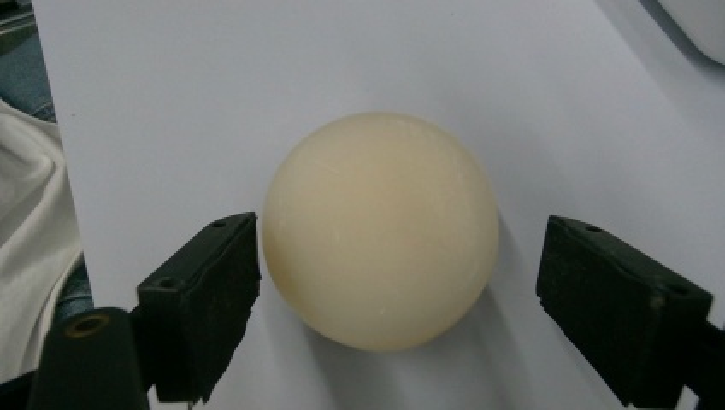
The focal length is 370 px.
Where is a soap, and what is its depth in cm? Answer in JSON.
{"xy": [380, 229], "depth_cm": 9.9}
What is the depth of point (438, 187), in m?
0.10
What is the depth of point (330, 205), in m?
0.10
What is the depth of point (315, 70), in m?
0.15
